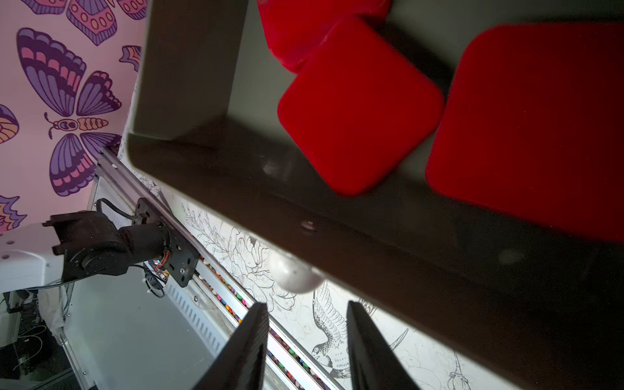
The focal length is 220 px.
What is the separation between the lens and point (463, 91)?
0.252 ft

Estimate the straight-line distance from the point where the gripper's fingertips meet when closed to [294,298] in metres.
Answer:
0.23

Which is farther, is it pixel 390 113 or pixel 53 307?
pixel 53 307

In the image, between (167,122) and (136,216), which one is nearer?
(167,122)

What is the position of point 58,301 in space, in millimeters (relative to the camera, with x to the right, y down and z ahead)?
(-734, 304, 649)

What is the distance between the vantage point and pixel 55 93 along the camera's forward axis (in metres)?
0.45

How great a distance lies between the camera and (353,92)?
92mm

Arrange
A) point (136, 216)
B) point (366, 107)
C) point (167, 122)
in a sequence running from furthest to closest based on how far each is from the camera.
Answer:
1. point (136, 216)
2. point (167, 122)
3. point (366, 107)

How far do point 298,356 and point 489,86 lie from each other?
34.2 cm

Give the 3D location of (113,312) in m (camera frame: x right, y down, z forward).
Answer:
(-0.464, 0.272, 0.526)

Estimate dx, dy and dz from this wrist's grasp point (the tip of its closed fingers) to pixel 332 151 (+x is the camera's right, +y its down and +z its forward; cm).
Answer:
(1.1, -6.7, 0.2)

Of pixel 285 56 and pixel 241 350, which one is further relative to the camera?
pixel 285 56

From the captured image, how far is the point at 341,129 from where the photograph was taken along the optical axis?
9.5 cm

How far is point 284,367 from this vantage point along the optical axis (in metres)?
0.31

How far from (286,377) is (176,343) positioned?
9.62 inches

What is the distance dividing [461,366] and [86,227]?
1.602 feet

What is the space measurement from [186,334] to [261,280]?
0.21 meters

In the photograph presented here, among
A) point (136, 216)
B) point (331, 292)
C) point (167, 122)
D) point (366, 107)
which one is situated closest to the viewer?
point (366, 107)

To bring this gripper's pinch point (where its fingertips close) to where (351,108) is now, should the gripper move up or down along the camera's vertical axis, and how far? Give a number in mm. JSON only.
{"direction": "up", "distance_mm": 84}

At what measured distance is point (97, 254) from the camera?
11.98 inches

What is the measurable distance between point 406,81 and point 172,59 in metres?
0.12

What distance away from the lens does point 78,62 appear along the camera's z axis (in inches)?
18.03

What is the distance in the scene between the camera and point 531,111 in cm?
7.0

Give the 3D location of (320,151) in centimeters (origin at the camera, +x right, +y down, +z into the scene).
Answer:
(0.6, -1.7, 9.9)

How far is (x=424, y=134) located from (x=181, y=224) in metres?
0.45

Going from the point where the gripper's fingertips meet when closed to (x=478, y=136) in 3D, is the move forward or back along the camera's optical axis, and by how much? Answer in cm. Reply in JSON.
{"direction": "back", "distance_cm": 1.9}

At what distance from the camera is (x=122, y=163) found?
516mm
